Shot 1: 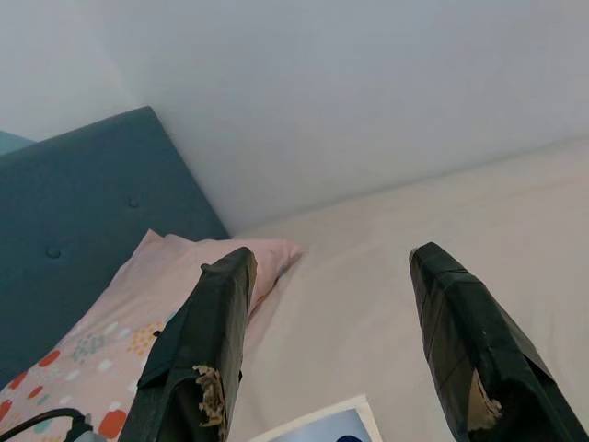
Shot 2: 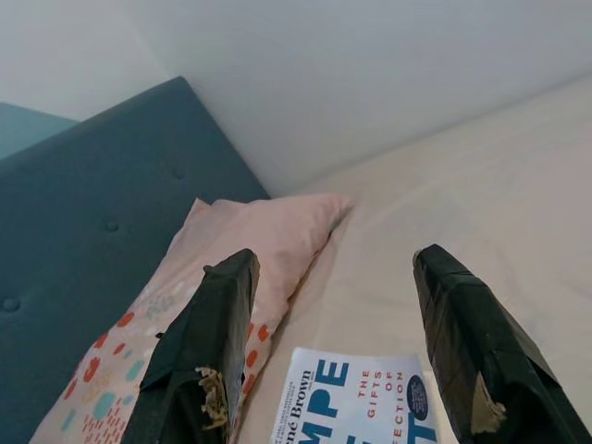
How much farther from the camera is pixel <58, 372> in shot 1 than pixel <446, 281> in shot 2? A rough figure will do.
44 cm

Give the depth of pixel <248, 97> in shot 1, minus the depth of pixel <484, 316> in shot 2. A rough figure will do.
82 cm

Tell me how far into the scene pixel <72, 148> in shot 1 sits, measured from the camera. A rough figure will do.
About 83 cm

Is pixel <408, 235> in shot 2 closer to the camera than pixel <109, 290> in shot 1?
Yes

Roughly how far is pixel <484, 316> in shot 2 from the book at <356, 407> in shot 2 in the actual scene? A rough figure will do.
About 35 cm

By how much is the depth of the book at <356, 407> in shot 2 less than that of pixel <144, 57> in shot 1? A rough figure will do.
58 cm

